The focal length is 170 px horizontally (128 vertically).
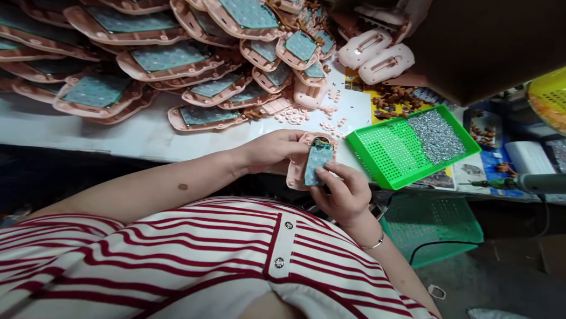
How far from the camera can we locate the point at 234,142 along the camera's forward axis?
294 millimetres

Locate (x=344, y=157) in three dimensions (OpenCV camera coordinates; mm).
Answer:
(117, -6, 323)

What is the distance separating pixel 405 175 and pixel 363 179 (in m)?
0.155

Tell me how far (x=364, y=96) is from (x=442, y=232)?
75.2cm

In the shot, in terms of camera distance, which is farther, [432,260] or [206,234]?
[432,260]

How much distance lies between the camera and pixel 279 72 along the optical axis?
0.911ft

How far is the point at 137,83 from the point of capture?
26.2 cm

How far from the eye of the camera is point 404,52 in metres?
0.314

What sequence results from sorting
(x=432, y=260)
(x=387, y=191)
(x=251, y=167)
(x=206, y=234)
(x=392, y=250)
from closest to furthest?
1. (x=206, y=234)
2. (x=251, y=167)
3. (x=392, y=250)
4. (x=387, y=191)
5. (x=432, y=260)

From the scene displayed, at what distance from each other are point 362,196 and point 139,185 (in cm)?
26.2

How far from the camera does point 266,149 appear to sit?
0.705ft

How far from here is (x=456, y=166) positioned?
0.355 m

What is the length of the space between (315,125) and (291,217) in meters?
0.212

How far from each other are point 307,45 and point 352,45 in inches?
5.67

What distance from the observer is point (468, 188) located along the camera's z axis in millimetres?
349

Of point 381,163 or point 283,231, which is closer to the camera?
point 283,231

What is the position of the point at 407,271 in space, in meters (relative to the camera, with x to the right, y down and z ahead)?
(0.183, 0.217, 0.259)

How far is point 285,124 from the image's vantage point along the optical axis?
31.3cm

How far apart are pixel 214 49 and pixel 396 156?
37.1cm

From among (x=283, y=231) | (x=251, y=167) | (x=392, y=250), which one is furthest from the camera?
(x=392, y=250)

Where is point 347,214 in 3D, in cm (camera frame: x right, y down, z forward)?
(8.4, 9.4, 22.7)

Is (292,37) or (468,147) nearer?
(292,37)

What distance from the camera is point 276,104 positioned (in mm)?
306
